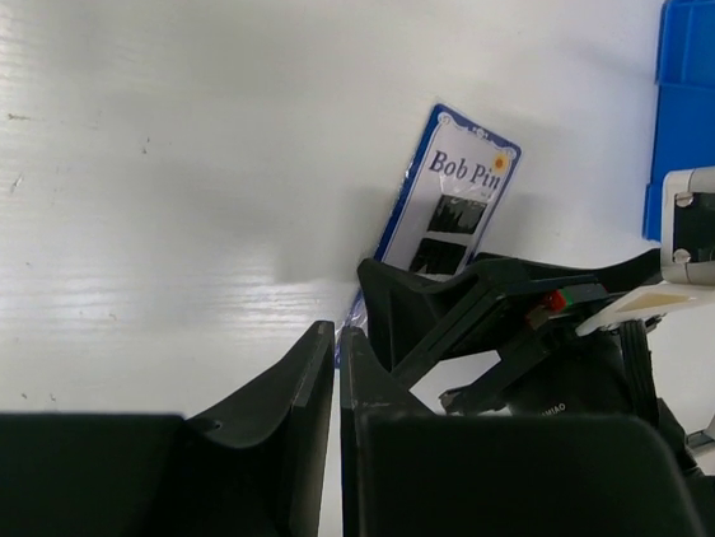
Between the point at (55, 62) and the point at (503, 196), which is further from where the shot was taken?
The point at (503, 196).

Find how much deeper the point at (400, 362) is than the point at (444, 297) in this image.
Approx. 33 millimetres.

State how much farther from the camera the point at (370, 194) is than the point at (206, 457).
Approx. 232 millimetres.

What's the range from the camera to the point at (218, 269)?
Approx. 248 millimetres.

I need the actual distance from the point at (503, 196) to the point at (400, 362), not the on-screen one.
Approx. 146 millimetres.

Report the point-to-point distance between the point at (218, 269) and the point at (206, 457).
Approx. 213 millimetres.

how far is the point at (55, 62) from the point at (370, 194) in real life
Approx. 154 millimetres.

